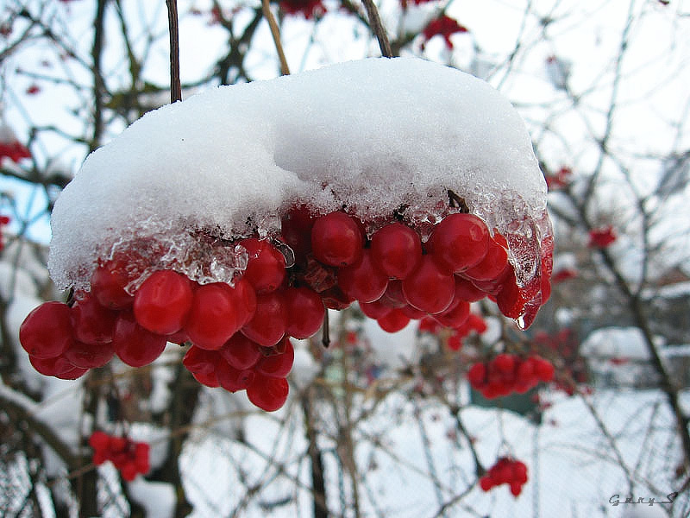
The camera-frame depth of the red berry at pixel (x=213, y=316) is 7 centimeters.
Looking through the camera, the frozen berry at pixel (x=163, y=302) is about 7 centimeters away.
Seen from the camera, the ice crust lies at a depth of 9 centimeters.
